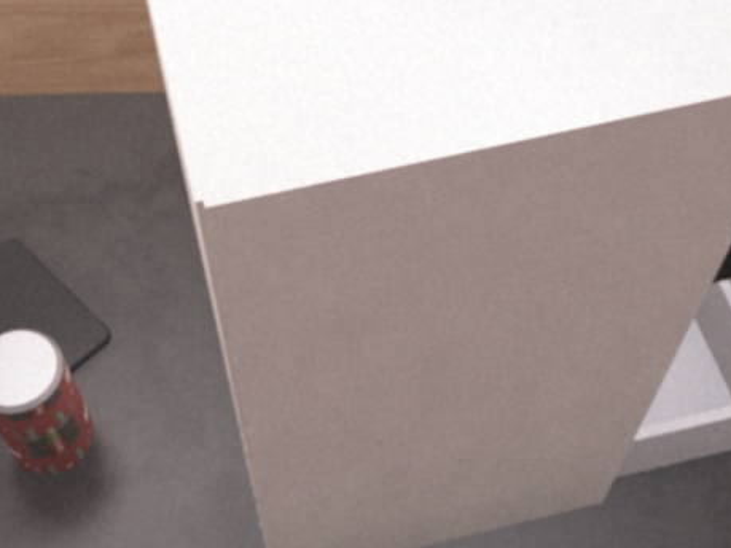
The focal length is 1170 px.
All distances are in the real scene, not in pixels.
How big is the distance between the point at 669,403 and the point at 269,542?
336 mm

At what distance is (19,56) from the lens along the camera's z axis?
154.4 centimetres

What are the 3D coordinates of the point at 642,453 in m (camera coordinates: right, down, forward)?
(0.199, 0.129, 0.863)

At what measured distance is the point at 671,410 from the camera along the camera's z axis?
0.921 metres

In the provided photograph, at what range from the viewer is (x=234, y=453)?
35.82 inches

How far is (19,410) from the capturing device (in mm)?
797

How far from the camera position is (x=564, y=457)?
0.788 metres

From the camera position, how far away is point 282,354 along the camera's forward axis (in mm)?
562

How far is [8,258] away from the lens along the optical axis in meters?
0.990

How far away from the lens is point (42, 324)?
958 millimetres

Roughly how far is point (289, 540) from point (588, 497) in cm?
23.1

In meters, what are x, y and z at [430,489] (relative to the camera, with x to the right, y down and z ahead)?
(0.042, 0.141, 0.775)

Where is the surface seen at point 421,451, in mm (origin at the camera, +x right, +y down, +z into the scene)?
(33, 107, 714)

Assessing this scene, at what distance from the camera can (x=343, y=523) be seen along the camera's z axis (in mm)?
788
